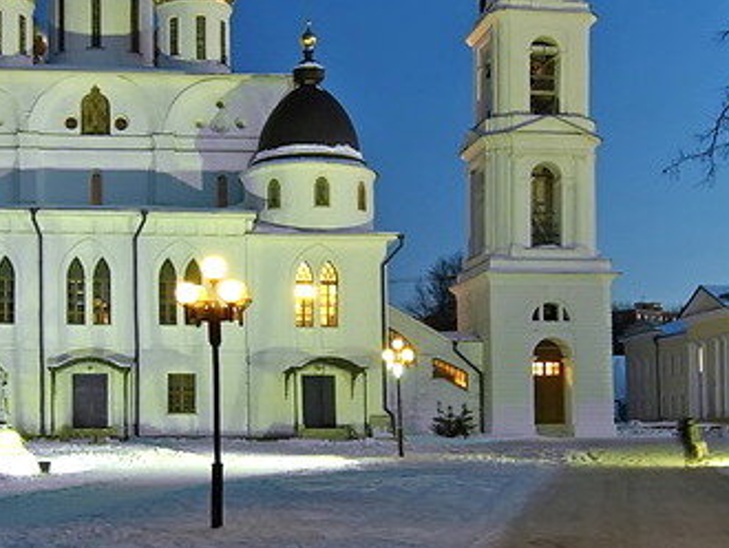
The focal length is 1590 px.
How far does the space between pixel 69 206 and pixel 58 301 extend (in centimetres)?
365

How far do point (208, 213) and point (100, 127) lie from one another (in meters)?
6.24

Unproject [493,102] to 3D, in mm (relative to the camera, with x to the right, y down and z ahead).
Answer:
(4695, -6220, 57565)

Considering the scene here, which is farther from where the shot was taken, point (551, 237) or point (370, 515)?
point (551, 237)

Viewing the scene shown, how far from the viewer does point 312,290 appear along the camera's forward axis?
176ft

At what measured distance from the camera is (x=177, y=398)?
52254 millimetres

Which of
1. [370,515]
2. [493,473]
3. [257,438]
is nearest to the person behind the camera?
[370,515]

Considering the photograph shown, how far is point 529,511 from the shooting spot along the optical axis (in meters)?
21.8

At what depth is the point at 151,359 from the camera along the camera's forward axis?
52060 millimetres

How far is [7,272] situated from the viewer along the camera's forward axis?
52340mm

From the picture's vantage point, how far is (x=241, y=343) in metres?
52.9

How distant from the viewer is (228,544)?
15.8 meters

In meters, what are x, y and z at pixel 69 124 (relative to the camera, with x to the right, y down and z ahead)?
(-10.25, -5.19, 55.82)

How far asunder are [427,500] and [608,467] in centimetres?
1230

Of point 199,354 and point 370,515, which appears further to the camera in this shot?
point 199,354

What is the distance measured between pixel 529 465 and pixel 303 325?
19.4m

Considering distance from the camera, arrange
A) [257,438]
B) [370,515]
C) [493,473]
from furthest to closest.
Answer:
1. [257,438]
2. [493,473]
3. [370,515]

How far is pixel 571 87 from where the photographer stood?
5746 centimetres

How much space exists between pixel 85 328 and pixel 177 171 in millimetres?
7196

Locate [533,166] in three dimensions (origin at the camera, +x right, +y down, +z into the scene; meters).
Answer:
(6.06, -3.84, 56.81)

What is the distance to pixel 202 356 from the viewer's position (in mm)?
52141

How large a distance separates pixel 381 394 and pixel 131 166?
11962 mm
